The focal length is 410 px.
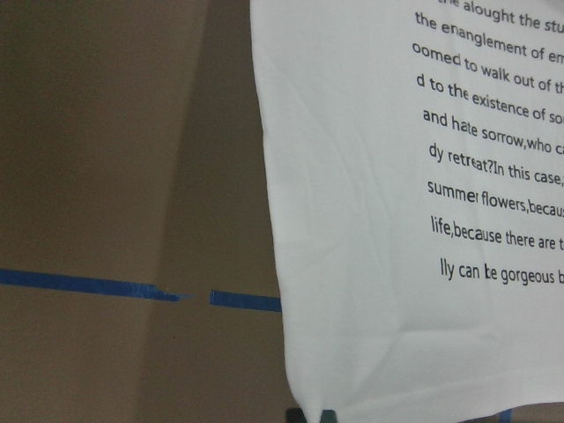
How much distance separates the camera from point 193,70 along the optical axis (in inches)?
10.83

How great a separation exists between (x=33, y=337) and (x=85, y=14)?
0.696 feet

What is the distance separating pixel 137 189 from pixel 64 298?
0.085 meters

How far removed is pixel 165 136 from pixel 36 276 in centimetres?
12.4

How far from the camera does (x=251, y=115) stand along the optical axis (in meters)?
0.282

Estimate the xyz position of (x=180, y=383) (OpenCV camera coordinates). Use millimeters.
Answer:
(-70, 116, 280)

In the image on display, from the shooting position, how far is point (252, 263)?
0.951 ft

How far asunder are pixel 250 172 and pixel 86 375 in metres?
0.173

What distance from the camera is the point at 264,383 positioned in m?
0.291

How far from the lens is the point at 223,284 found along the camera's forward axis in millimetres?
288

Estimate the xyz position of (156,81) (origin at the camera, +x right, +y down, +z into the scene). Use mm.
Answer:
(-84, -88, 273)

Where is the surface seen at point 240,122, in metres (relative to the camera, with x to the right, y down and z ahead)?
(-0.029, -0.063, 0.281)

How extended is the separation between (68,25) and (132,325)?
0.201m

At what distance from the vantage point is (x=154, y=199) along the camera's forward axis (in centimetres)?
27.8

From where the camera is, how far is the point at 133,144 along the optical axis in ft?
0.899

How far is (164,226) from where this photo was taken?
28.0cm

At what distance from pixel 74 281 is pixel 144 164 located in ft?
0.297

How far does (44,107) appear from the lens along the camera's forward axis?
0.266 m
